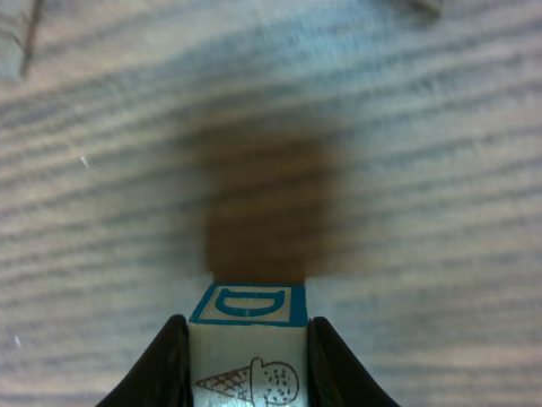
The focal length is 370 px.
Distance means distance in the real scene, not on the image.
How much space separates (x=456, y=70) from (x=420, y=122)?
17 mm

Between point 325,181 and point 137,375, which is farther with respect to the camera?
point 325,181

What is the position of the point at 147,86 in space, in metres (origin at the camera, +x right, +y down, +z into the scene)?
(-0.037, -0.035, 0.107)

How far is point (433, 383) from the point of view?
122mm

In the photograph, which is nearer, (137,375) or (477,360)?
(137,375)

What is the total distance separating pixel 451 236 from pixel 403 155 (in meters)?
0.029

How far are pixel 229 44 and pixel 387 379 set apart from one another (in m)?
0.117

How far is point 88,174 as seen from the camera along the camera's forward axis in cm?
11.2

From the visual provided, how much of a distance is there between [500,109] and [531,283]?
0.055 metres

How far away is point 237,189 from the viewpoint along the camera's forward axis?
0.112 m

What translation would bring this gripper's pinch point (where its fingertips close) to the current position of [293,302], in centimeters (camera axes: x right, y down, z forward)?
(0.9, -0.8, 0.3)

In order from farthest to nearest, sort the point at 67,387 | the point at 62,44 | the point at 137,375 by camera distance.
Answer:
the point at 67,387 → the point at 62,44 → the point at 137,375

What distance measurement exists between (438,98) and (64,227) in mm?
121

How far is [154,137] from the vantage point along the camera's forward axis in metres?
0.109

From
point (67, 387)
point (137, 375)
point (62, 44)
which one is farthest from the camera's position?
point (67, 387)

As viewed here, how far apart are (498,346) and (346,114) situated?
0.089 m

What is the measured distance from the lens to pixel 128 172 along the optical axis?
0.112 meters

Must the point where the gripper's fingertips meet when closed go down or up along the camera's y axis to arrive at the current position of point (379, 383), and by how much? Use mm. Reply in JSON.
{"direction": "down", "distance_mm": 26}

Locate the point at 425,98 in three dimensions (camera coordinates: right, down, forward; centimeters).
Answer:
(4.4, -3.0, 10.5)

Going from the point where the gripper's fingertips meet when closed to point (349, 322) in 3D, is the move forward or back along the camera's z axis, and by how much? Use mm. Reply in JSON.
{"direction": "forward", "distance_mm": 24}

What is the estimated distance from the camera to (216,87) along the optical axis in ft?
0.349

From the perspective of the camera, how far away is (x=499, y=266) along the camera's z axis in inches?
4.49

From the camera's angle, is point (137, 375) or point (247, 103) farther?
point (247, 103)

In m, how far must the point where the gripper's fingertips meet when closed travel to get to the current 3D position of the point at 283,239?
0.031

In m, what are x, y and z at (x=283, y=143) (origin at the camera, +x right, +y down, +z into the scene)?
(0.004, -0.018, 0.109)

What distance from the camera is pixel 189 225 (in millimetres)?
114

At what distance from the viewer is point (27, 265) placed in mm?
118
